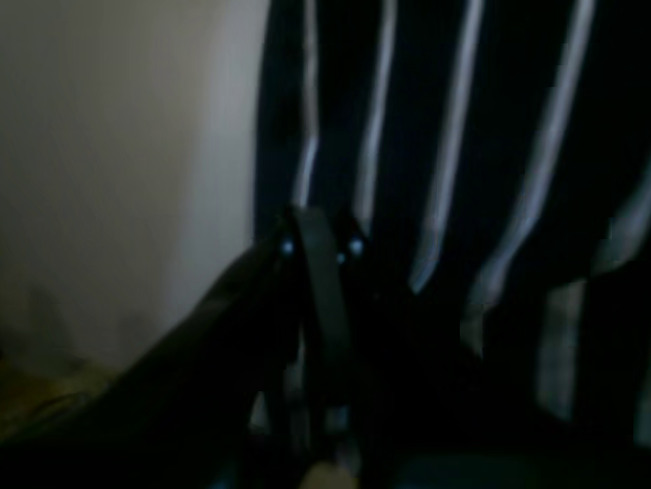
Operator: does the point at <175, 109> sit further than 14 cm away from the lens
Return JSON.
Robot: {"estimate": true}
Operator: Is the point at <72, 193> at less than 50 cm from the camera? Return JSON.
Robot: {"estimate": true}
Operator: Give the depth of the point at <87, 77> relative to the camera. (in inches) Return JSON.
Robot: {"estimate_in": 8.2}
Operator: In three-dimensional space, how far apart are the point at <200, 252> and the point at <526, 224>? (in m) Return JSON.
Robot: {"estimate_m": 0.150}
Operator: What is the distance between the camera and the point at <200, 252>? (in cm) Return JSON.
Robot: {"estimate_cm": 19.2}
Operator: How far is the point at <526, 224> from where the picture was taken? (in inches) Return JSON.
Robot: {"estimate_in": 4.5}
